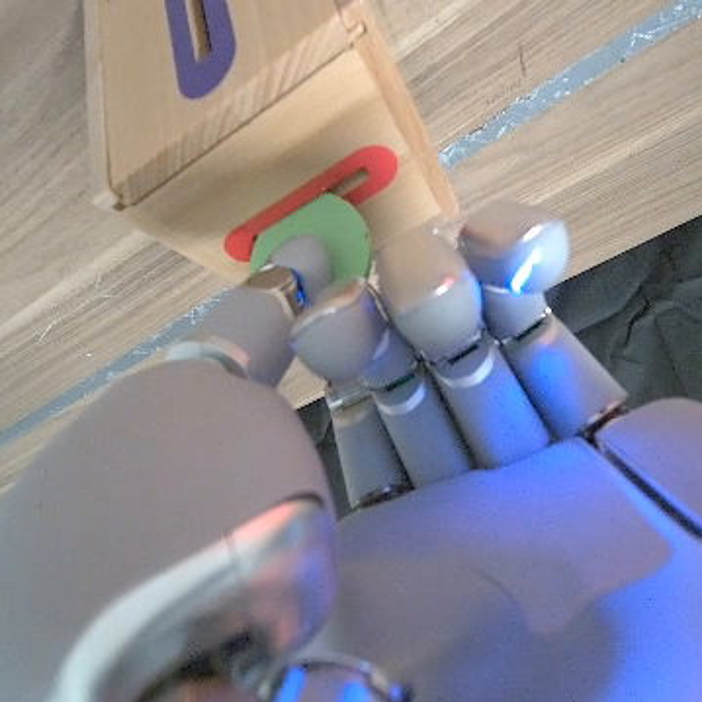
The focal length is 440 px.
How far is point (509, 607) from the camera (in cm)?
5.9
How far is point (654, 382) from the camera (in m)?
0.449
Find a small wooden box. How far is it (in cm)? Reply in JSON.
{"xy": [253, 108], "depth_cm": 11.1}
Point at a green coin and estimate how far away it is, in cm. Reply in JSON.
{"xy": [325, 218], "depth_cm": 13.2}
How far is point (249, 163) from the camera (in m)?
0.123
